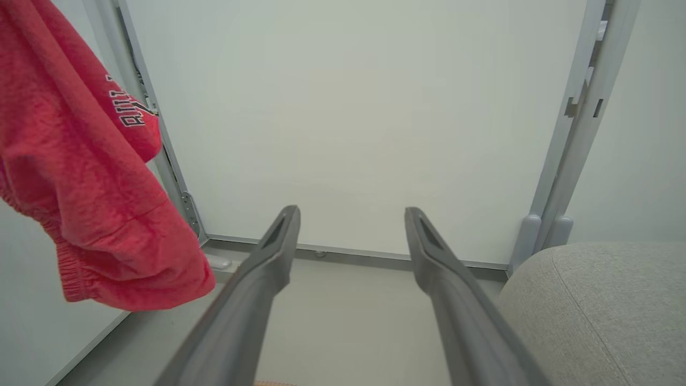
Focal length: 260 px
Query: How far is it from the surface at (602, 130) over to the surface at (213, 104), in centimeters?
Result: ~81.3cm
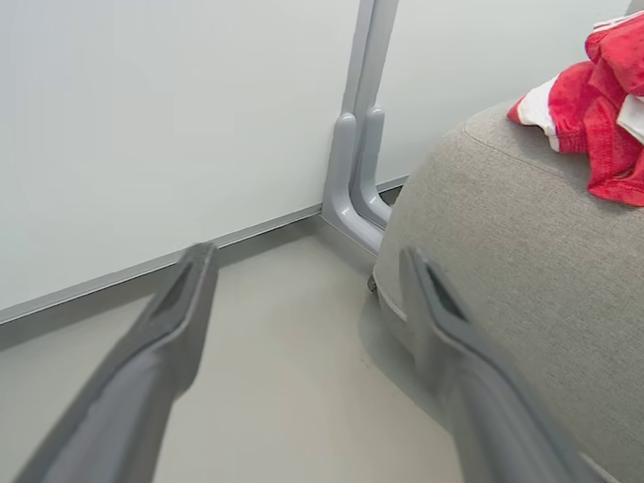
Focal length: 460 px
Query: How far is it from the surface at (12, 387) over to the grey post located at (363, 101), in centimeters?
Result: ~56.9cm
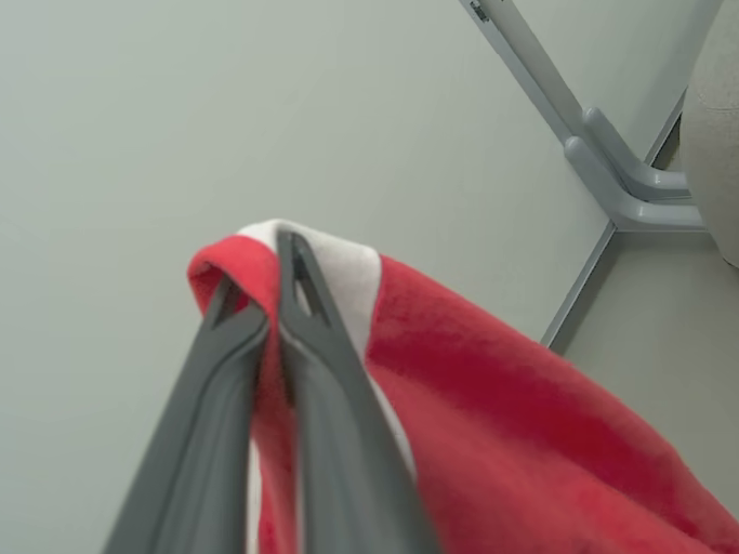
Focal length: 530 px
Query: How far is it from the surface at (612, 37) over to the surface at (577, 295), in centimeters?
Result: ~39.4cm
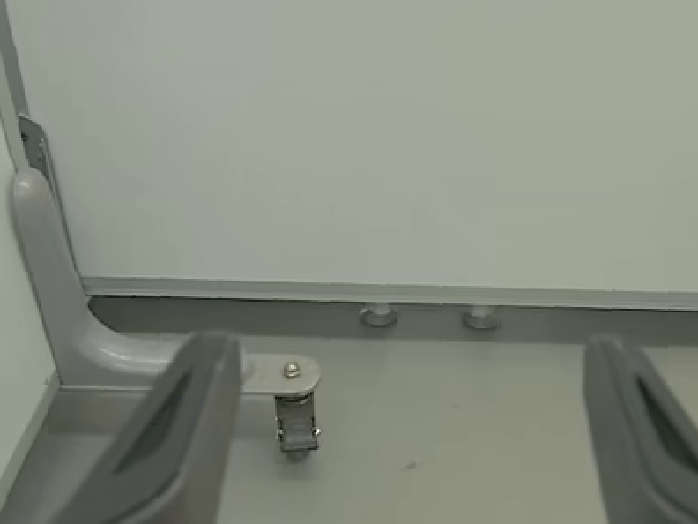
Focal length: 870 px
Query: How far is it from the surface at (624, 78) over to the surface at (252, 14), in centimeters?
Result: ~27.4cm
